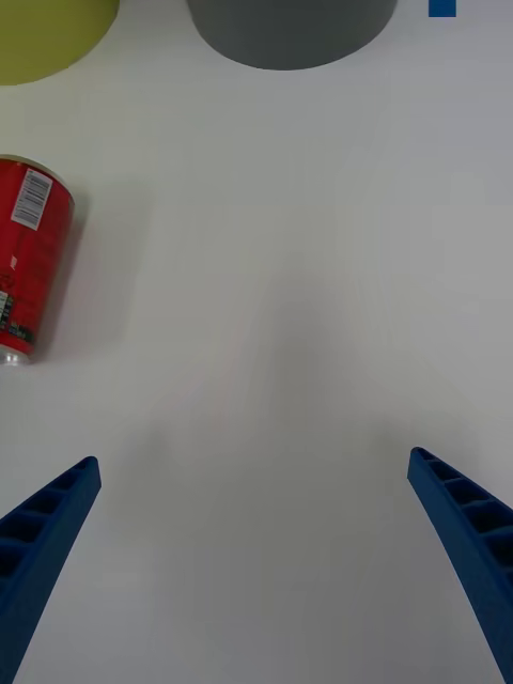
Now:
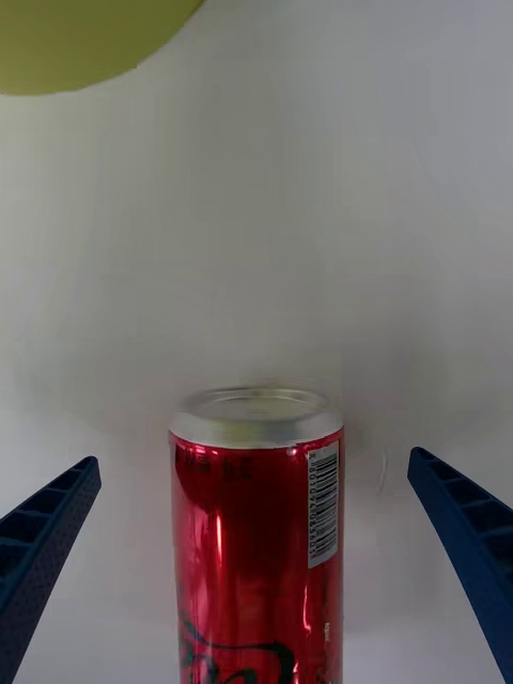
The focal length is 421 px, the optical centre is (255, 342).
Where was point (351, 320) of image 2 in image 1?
[109, 180]
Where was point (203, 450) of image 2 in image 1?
out of view
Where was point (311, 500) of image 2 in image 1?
[23, 189]
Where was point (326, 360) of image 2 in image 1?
[91, 199]
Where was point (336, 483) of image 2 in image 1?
[44, 197]
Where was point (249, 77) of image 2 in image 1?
[90, 82]
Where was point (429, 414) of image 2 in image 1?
[140, 227]
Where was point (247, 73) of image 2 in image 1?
[89, 81]
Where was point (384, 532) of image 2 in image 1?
[100, 293]
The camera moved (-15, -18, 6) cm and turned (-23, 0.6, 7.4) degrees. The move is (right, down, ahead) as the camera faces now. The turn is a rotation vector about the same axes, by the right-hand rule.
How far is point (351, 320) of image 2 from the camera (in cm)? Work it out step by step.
Same point in image 1: (109, 180)
Lens distortion: small
With the camera's turn undone = (109, 180) rotated by (23, -0.6, -7.4) degrees = (23, -36)
Parallax in y = -36 - 320 = -356 px
Pixels from centre = -36 - 342 = -378 px
Depth = (focal length × move down - pixels from centre × move ahead) / parallax = (421 × (-18) - (-378) × 6) / (-356) = (-7578 - (-2268)) / (-356) = -5310 / (-356) = 14.9 cm
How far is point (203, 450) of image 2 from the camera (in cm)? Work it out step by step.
Same point in image 1: out of view, so can't triangulate
Depth by eye ≈ 10.8 cm
